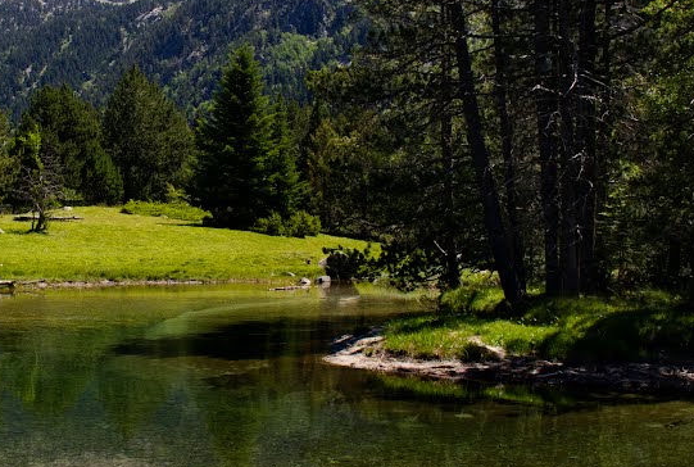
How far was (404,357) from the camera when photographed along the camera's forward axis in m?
19.6

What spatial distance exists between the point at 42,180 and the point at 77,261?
44.2 ft

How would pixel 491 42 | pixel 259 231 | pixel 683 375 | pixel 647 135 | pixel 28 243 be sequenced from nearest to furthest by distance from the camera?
pixel 683 375 < pixel 647 135 < pixel 491 42 < pixel 28 243 < pixel 259 231

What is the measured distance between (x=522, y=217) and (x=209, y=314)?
11.6 m

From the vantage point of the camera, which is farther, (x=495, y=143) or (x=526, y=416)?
(x=495, y=143)

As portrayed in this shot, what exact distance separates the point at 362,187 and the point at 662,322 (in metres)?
10.2

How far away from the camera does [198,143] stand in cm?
6881

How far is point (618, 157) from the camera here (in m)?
24.4

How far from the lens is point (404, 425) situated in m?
13.6

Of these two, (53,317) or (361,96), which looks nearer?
(361,96)

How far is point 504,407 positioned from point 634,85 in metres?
12.1

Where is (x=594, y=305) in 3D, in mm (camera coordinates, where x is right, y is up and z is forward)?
(5567, -1639, 20771)

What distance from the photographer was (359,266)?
2746cm

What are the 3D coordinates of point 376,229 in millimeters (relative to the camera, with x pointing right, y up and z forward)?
(879, 148, 27610)

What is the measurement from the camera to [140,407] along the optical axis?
582 inches

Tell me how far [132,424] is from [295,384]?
4.46 m

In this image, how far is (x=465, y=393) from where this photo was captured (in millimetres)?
16417

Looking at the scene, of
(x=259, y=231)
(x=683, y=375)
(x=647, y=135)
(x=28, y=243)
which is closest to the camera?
(x=683, y=375)

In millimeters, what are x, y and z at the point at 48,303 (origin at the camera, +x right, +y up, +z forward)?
(-11784, -2787, 33044)

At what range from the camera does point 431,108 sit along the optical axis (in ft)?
78.8

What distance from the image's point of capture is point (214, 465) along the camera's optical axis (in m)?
11.3

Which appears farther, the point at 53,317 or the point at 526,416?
the point at 53,317

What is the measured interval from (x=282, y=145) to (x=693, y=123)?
4611 cm
